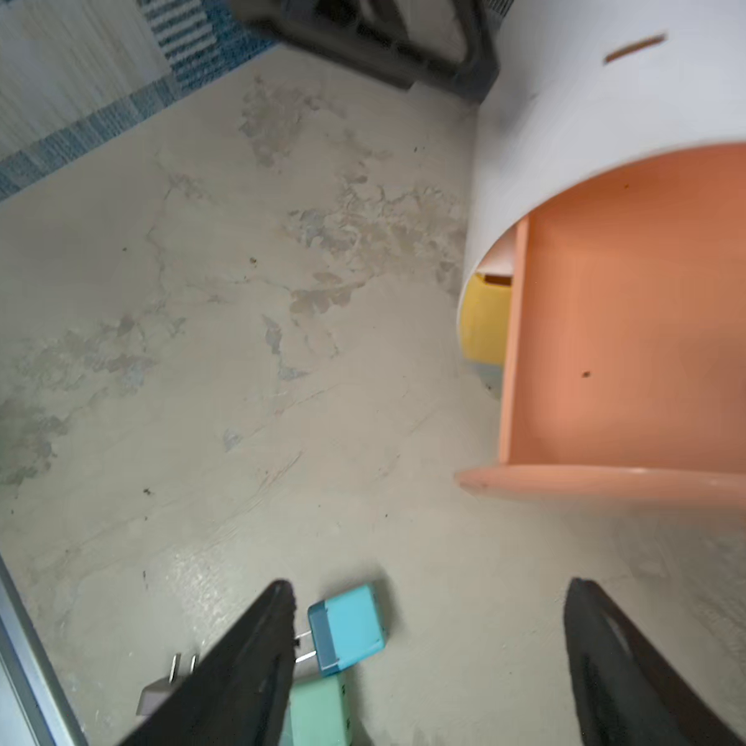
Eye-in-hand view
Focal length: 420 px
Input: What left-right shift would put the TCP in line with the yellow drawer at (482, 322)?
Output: 1.0 in to the right.
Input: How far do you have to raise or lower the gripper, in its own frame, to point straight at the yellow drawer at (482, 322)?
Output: 0.2 in up.
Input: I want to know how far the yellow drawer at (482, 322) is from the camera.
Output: About 9.2 in.
